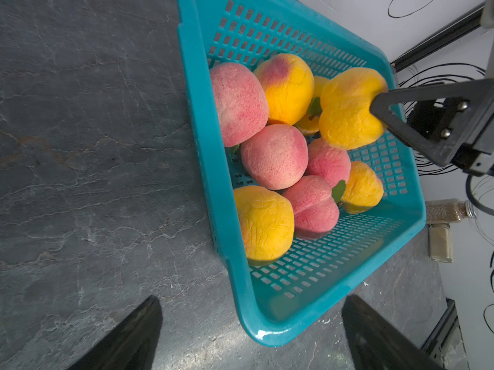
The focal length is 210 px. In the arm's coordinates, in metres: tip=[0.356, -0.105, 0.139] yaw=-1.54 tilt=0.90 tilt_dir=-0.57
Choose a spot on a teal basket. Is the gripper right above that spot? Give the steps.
Teal basket: pixel (285, 293)
Going straight down, the gripper lands at: (172, 270)
Offset right in the image ≈ 0.062 m
Offset up in the image ≈ -0.011 m
Image right, in the arm's axes = (cos(yaw), sin(yaw)) = (cos(-1.54), sin(-1.54)) = (0.031, -1.000)
Image up, in the arm's axes = (-sin(yaw), cos(yaw)) = (1.000, 0.031)
Move = offset right × image right + offset up × image up = 0.062 × (0.031, -1.000) + (-0.011) × (1.000, 0.031) = (-0.009, -0.062) m
New position = tip + move = (0.356, -0.105) + (-0.009, -0.062) = (0.347, -0.167) m
Distance to move = √((-0.009)² + (-0.062)²) = 0.063 m
Lined up (within 0.02 m)? 0.063 ≥ 0.02, so no
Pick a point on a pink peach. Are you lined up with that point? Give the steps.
Pink peach: pixel (275, 157)
Going straight down, the gripper lands at: (172, 270)
Offset right in the image ≈ 0.075 m
Offset up in the image ≈ 0.104 m
Image right, in the arm's axes = (cos(yaw), sin(yaw)) = (cos(-1.54), sin(-1.54)) = (0.031, -1.000)
Image up, in the arm's axes = (-sin(yaw), cos(yaw)) = (1.000, 0.031)
Move = offset right × image right + offset up × image up = 0.075 × (0.031, -1.000) + 0.104 × (1.000, 0.031) = (0.106, -0.072) m
New position = tip + move = (0.356, -0.105) + (0.106, -0.072) = (0.462, -0.177) m
Distance to move = √(0.106² + (-0.072)²) = 0.128 m
Lined up (within 0.02 m)? 0.128 ≥ 0.02, so no
